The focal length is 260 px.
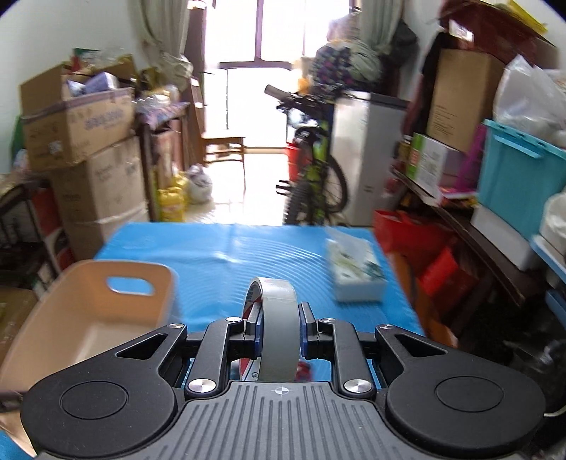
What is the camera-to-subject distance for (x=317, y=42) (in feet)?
7.507

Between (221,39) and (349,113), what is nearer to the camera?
(349,113)

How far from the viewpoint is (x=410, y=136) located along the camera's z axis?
1082 millimetres

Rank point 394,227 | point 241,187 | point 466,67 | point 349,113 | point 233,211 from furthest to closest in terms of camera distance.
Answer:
1. point 241,187
2. point 233,211
3. point 349,113
4. point 394,227
5. point 466,67

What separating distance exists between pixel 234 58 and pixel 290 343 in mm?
3172

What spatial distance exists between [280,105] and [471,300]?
1.162m

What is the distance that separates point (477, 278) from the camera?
0.709m

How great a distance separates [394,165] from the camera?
1.216 metres

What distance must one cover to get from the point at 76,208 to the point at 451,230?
1.524 m

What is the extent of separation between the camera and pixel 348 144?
1562mm

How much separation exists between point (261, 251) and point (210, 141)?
153.0cm

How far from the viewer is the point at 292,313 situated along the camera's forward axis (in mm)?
113

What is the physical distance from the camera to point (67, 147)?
1.962 ft

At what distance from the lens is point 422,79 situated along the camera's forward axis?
89.1cm

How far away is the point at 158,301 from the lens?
35.8 cm

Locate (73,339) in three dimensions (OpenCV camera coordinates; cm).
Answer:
(-32.5, 14.0, 29.7)

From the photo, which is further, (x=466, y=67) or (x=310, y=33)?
(x=310, y=33)

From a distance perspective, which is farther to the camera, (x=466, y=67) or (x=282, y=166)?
(x=282, y=166)

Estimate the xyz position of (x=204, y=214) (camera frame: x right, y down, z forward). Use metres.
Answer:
(-0.505, -0.222, 1.666)

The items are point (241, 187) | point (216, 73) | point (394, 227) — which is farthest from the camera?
point (216, 73)

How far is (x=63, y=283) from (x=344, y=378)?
0.411 metres

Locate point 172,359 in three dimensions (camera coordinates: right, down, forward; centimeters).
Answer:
(-3.4, 3.4, 7.2)
